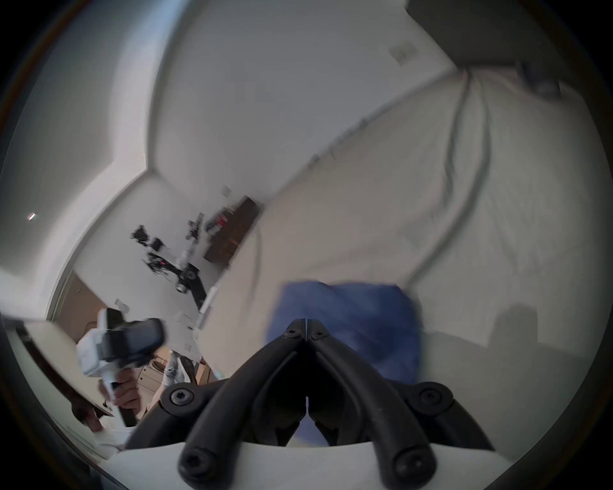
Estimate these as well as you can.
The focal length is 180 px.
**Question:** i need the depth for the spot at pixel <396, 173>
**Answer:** 310 millimeters

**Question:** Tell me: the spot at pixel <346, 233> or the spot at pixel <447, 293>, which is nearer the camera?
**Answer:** the spot at pixel <447, 293>

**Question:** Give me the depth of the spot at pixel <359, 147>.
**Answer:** 588 millimeters

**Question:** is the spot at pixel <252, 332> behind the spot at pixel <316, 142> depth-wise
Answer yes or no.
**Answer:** no

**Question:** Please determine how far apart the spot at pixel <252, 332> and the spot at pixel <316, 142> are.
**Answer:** 1357 millimeters

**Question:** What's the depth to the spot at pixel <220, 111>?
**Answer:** 1182 millimeters

